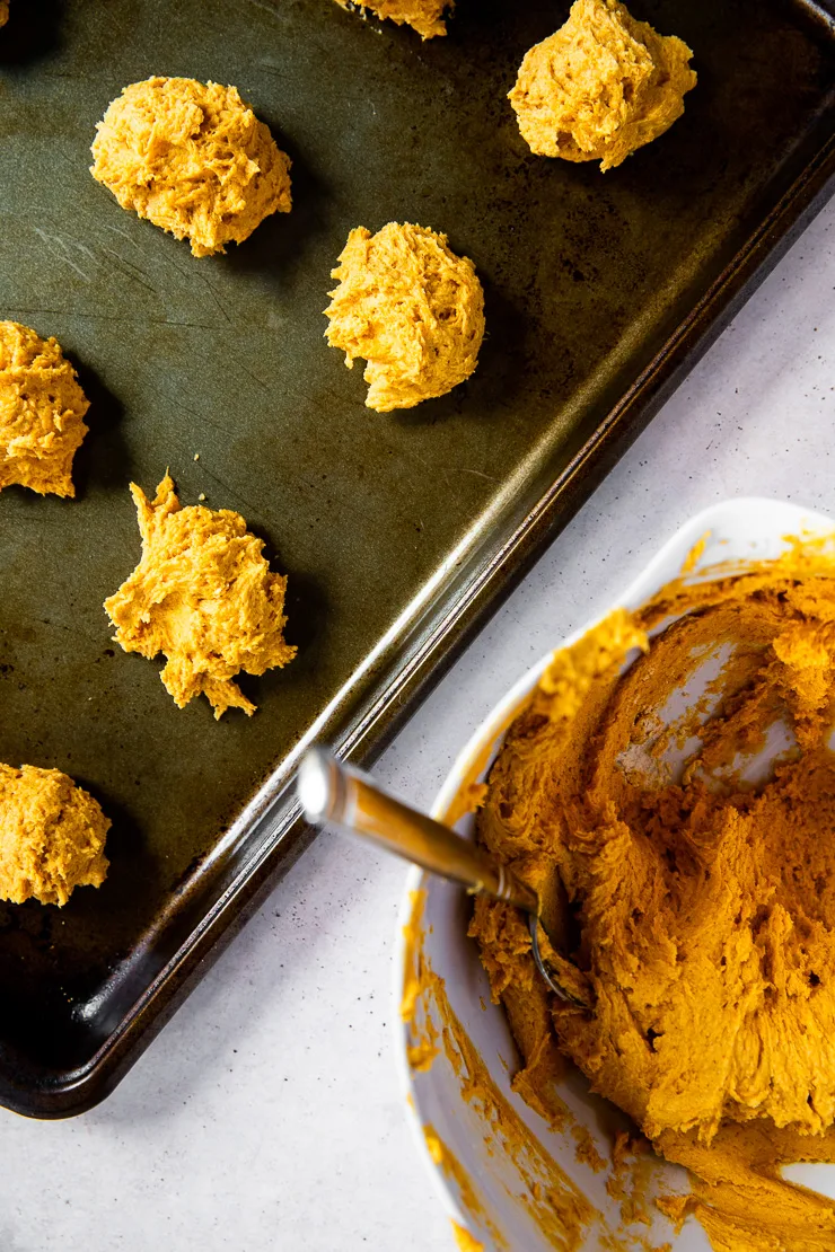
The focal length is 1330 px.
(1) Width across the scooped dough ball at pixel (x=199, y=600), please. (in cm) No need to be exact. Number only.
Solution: 4
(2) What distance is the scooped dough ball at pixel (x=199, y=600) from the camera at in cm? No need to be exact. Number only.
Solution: 33
